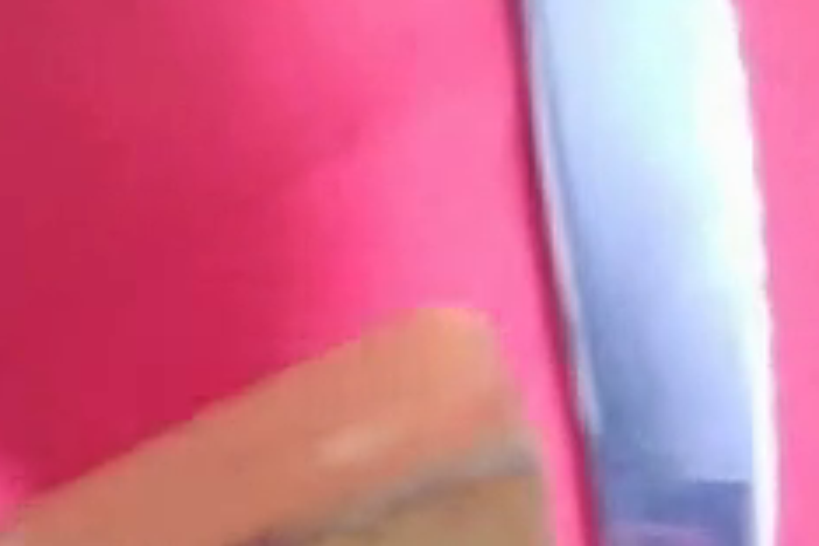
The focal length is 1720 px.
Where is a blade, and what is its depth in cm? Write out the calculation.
Pixel: (638, 106)
Edge pixels: (536, 149), (749, 125)
Size in pixels = sqrt((749 - 536)**2 + (149 - 125)**2) = 214 px
Actual size ~ 1.7 cm
Distance from the camera = focal length * actual size / size in pixels = 1720 * 1.7 / 214 = 13.7 cm
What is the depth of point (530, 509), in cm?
9.5
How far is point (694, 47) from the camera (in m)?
0.140
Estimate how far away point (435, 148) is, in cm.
14.3
